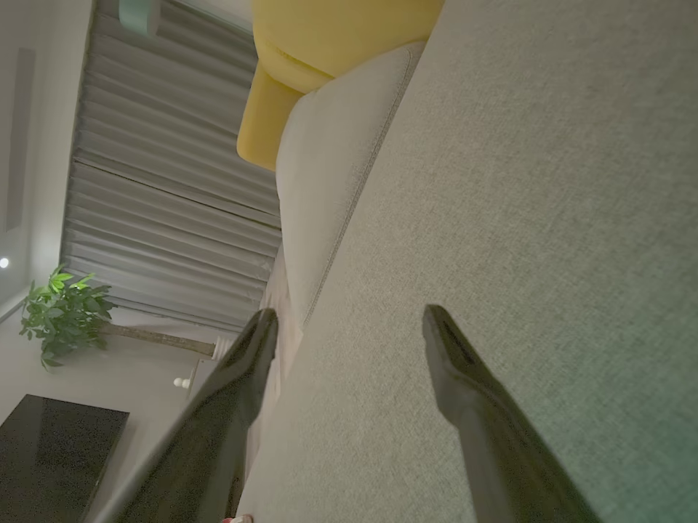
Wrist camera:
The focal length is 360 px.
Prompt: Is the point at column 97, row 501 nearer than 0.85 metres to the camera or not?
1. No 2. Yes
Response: 1. No

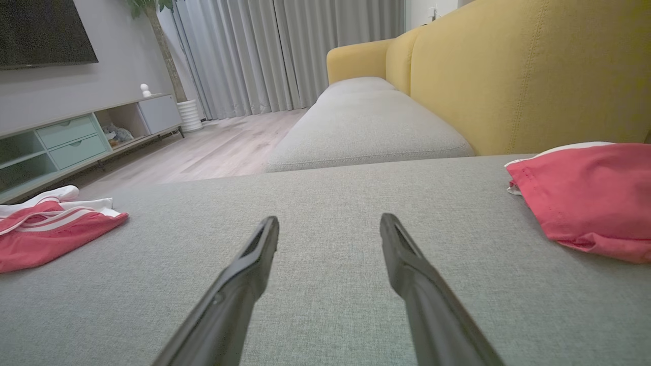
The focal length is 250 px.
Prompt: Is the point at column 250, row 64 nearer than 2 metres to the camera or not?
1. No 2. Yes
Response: 1. No

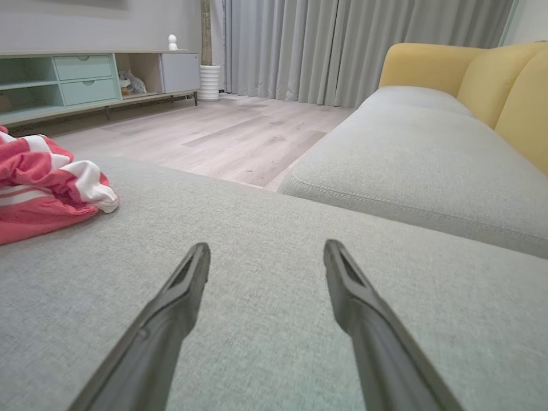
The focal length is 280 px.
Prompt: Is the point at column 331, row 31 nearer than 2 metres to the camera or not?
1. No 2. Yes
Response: 1. No

